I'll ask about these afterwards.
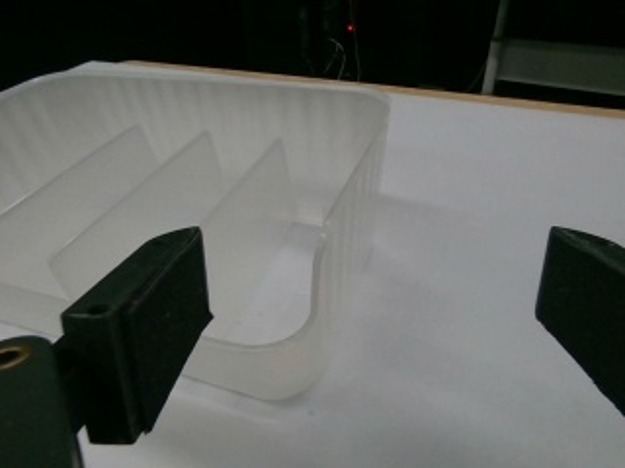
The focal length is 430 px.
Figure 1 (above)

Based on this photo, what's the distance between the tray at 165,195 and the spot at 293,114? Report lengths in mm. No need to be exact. Around 84 mm.
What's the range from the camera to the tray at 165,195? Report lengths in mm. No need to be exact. Around 236 mm.
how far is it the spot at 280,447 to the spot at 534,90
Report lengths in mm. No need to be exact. Around 1708 mm.
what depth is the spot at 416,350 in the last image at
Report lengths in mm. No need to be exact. Around 202 mm.
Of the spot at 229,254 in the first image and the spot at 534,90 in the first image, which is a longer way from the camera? The spot at 534,90 in the first image.
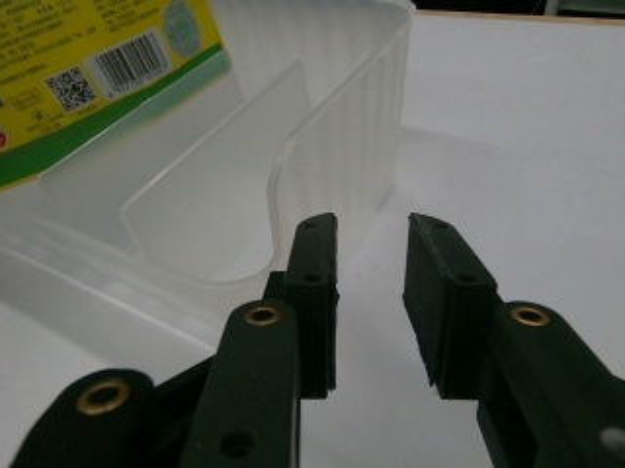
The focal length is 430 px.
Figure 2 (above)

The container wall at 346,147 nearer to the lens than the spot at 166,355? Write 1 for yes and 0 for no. 1
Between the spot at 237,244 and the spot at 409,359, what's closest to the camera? The spot at 409,359.
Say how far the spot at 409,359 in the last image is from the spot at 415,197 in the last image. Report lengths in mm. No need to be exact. Around 93 mm.
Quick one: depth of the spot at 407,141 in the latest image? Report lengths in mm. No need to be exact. Around 259 mm.
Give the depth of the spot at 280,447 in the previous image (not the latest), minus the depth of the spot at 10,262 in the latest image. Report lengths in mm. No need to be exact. -64 mm.
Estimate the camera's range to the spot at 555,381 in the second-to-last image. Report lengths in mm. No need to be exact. Around 182 mm.
